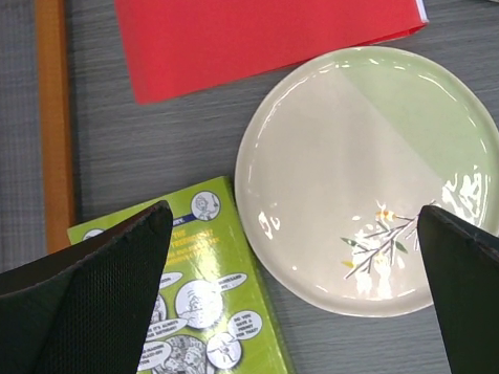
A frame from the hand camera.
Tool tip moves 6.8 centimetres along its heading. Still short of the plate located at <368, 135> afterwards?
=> Yes.
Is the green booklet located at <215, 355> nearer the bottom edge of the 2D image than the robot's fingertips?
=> Yes.
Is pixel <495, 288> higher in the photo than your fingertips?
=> No.
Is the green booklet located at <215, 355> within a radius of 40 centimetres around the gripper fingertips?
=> Yes.
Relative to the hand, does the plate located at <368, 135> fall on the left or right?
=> Right.
